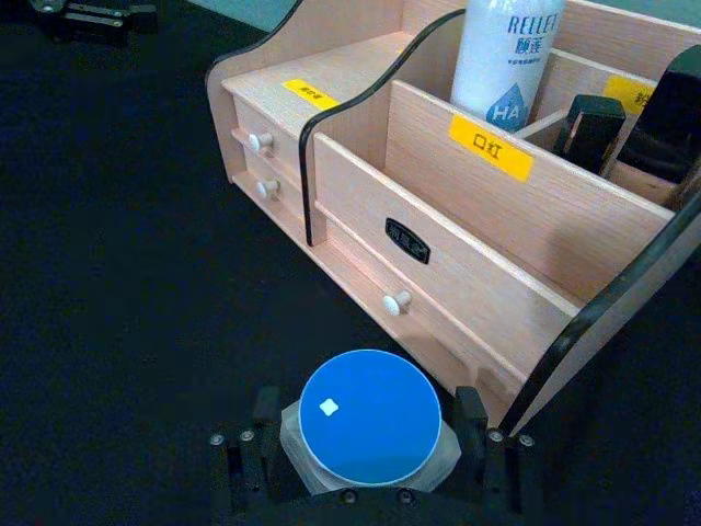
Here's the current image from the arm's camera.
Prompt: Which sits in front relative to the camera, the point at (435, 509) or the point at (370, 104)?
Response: point at (435, 509)

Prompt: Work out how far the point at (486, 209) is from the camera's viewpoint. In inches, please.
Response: 9.2

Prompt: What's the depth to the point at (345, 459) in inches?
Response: 5.8

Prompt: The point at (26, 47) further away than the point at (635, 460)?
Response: yes

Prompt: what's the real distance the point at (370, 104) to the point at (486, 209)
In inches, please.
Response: 3.5

